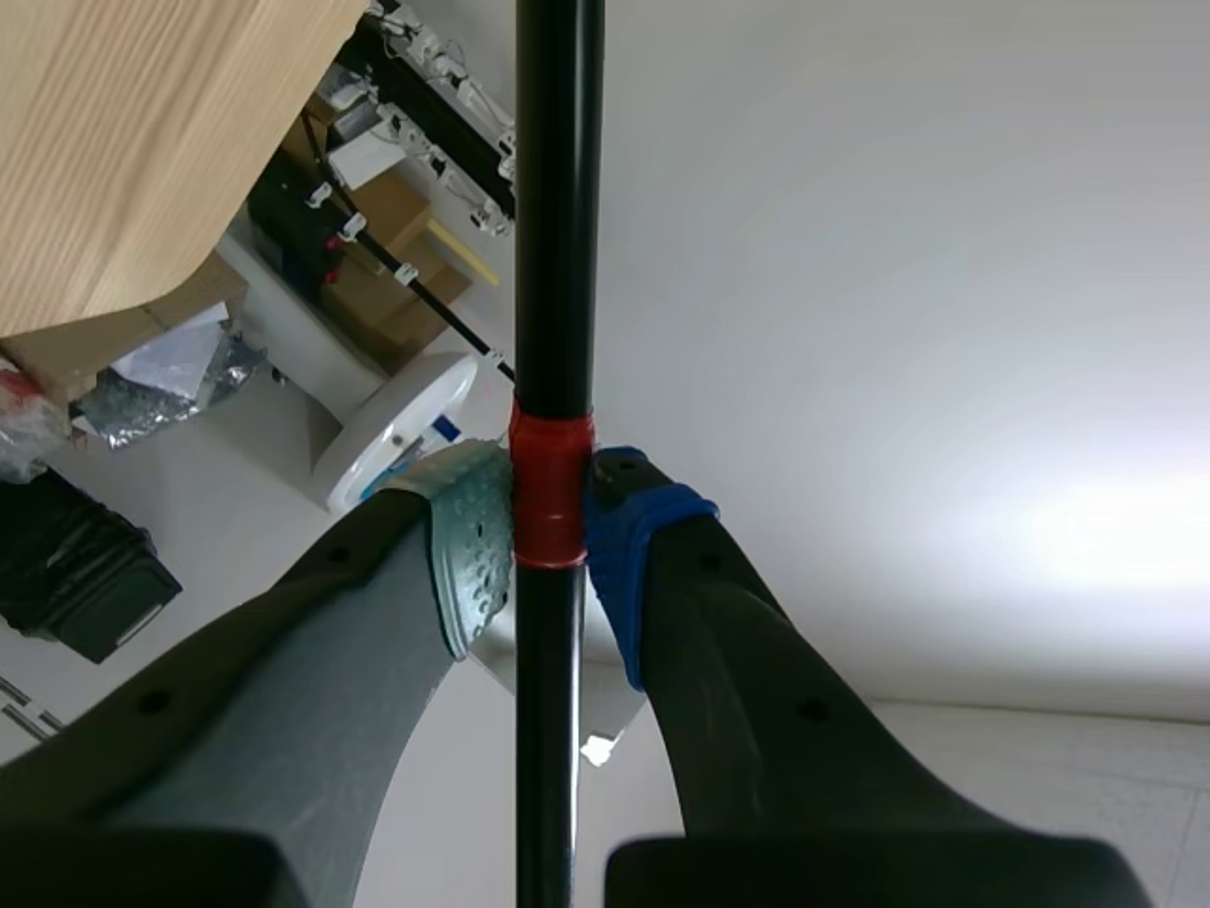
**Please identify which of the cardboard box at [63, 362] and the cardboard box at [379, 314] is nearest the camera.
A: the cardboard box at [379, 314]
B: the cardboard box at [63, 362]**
B

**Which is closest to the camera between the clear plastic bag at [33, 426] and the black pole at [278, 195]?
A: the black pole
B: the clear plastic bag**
B

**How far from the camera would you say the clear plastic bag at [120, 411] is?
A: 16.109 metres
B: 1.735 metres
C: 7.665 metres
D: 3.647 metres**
B

